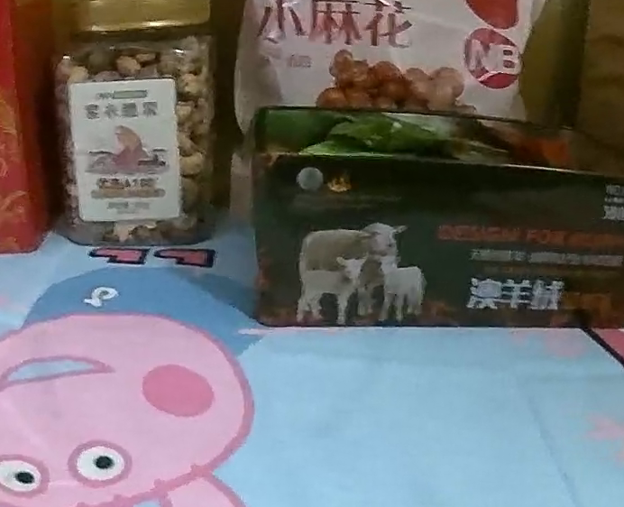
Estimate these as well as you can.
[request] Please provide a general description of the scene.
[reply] Several packaged goods stand on a light blue covering decorated with a pink cartoon character. Among them are a clear container with a gold lid, a dark box bearing a picture of animals, and a pale bag with red Chinese characters. Part of a red object with gold patterning is visible at the left edge.
[request] Compare the depth of the spot at (510, 320) and the spot at (76, 232); which is closer to the camera?
[reply] The spot at (510, 320)
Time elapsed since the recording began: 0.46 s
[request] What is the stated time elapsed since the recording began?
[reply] The stated elapsed time is 0.46 s.
[request] Let me know whether the point @ (394, 1) is farther from the camera than 0.2 m. Yes or no?
[reply] Yes
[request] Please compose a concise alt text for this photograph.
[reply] Packaged food and a dark printed box rest on a blue cartoon-patterned surface.
[request] Depth difference? the nut jar @ (137, 118) vs. the cartoon-pig sheet @ (349, 407).
[reply] 0.108 m
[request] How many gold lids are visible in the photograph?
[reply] One gold lid is visible.
